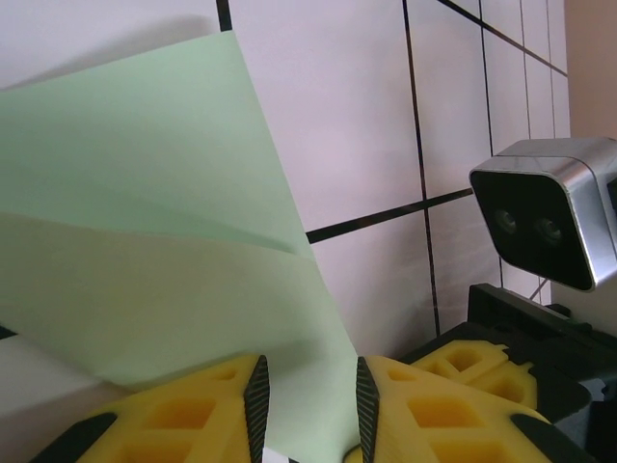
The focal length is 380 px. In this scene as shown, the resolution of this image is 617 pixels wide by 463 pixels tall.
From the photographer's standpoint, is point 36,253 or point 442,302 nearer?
point 36,253

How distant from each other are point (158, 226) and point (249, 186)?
2.8 cm

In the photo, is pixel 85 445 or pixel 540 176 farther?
pixel 540 176

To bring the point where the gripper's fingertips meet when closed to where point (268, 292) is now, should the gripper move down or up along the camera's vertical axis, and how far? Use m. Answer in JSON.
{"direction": "up", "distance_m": 0.019}

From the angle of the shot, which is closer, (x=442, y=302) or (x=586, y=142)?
(x=586, y=142)

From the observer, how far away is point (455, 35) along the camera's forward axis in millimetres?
205

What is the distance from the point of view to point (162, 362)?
0.081m

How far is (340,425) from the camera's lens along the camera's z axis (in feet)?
0.392

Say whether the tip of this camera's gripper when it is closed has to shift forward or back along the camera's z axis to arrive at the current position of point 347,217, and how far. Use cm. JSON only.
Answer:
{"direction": "forward", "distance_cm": 4.0}

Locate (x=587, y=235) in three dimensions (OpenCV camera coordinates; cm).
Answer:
(7.8, 0.1, 10.4)

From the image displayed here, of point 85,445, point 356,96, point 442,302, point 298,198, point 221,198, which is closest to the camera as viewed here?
point 85,445

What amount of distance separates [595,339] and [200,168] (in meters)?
0.143

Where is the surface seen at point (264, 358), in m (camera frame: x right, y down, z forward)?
(-0.010, 0.029, 0.089)

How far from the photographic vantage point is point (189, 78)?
0.289ft

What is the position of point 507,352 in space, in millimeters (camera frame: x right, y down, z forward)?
(68, 40, 127)

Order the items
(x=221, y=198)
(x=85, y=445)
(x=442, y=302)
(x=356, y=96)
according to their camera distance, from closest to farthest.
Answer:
(x=85, y=445) → (x=221, y=198) → (x=356, y=96) → (x=442, y=302)

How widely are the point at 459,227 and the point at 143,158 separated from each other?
0.170 m

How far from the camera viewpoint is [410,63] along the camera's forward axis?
168 mm

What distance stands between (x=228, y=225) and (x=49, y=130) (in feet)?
0.137

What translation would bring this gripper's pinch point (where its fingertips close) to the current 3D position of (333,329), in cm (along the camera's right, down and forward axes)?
(0.7, -0.5, 2.5)

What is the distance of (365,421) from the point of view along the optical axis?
0.081 m

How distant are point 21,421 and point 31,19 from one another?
2.78 inches

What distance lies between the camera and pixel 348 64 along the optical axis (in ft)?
0.442

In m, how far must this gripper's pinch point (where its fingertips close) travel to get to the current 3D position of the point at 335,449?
0.042

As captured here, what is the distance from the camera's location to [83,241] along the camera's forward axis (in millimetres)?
71

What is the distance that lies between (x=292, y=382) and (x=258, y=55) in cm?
9.1

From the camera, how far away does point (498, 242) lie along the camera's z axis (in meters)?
0.143
